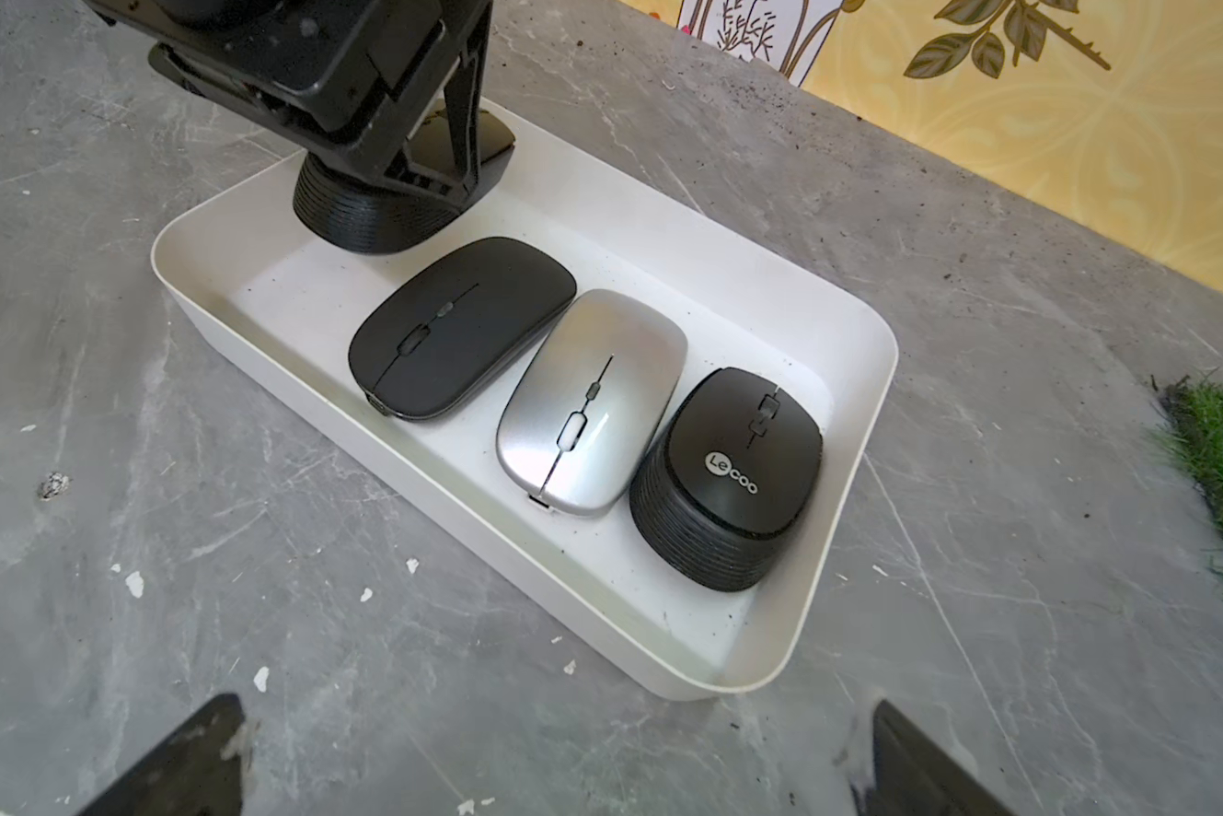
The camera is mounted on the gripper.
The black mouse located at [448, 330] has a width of 0.06 m.
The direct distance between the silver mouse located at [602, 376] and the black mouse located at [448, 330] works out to 0.07 m.
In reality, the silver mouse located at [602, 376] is 0.06 m wide.
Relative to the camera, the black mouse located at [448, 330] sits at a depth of 0.27 m.
